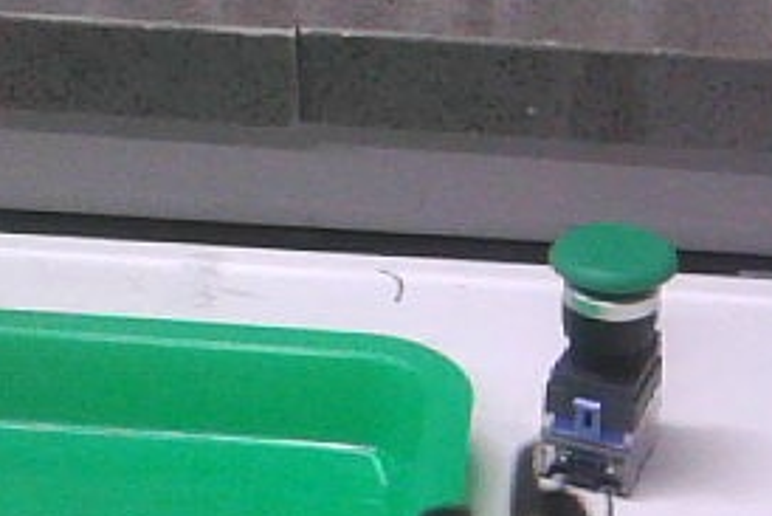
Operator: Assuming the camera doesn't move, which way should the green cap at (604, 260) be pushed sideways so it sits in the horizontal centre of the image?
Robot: left
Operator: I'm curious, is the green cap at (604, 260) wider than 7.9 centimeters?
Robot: nope
